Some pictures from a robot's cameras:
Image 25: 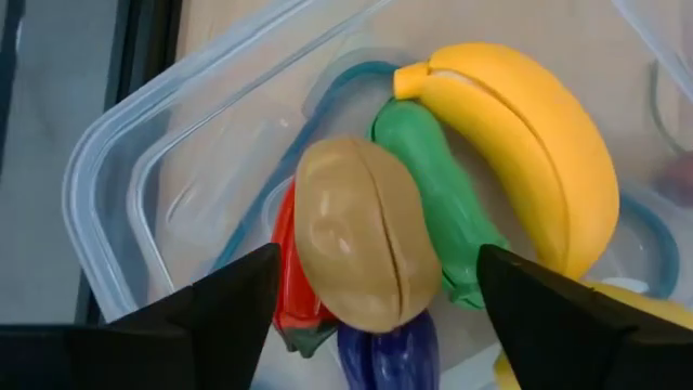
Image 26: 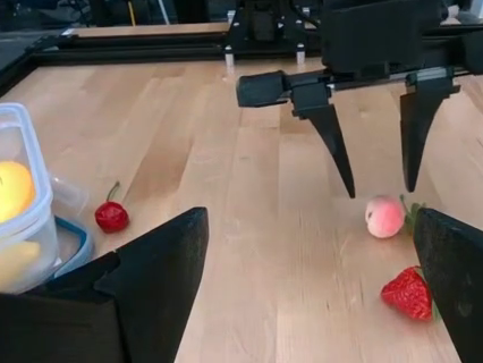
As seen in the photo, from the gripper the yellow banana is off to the left.
